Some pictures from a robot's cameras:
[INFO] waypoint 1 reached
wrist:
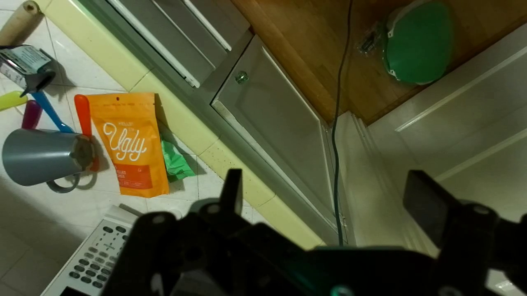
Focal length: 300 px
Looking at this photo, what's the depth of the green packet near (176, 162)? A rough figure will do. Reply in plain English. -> The green packet near (176, 162) lies at roughly 51 centimetres from the camera.
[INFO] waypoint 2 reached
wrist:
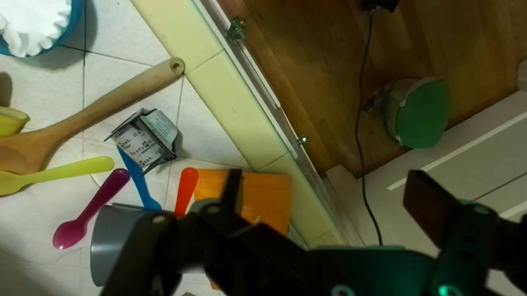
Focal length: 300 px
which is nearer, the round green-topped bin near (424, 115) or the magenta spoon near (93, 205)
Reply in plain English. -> Between the round green-topped bin near (424, 115) and the magenta spoon near (93, 205), the one closer to the camera is the magenta spoon.
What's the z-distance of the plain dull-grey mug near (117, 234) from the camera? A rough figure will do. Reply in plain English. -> Along the camera's viewing axis, the plain dull-grey mug near (117, 234) is 35 centimetres out.
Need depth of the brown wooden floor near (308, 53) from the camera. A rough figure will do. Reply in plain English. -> The brown wooden floor near (308, 53) appears at a camera distance of 121 centimetres.
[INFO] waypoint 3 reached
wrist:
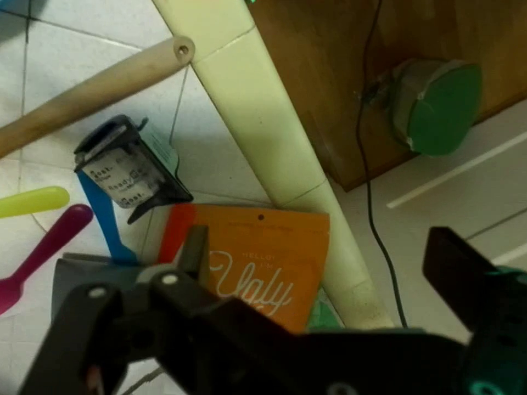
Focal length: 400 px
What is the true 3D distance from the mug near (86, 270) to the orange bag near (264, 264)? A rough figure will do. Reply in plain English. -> The orange bag near (264, 264) lies at a distance from the mug near (86, 270) of about 16 centimetres.
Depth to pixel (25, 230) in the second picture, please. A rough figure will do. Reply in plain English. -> The range from the camera to pixel (25, 230) in the second picture is 41 centimetres.
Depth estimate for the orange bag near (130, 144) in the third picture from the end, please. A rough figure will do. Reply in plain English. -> The photo places the orange bag near (130, 144) in the third picture from the end at a depth of 50 centimetres.
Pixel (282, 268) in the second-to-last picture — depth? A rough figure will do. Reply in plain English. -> The scene depth at pixel (282, 268) in the second-to-last picture is 8 centimetres.
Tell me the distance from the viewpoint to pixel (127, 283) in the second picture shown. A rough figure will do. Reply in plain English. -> The range from the camera to pixel (127, 283) in the second picture shown is 8 centimetres.
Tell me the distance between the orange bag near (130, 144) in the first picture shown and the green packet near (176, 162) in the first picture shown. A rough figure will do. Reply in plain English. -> distance from the orange bag near (130, 144) in the first picture shown to the green packet near (176, 162) in the first picture shown is roughly 8 centimetres
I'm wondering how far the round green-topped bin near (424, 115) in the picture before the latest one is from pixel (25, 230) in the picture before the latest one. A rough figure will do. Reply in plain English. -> Between pixel (25, 230) in the picture before the latest one and the round green-topped bin near (424, 115) in the picture before the latest one, the distance is 117 centimetres.
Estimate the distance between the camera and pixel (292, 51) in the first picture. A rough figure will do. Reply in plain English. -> Judging by eye, pixel (292, 51) in the first picture is 129 centimetres from the camera.
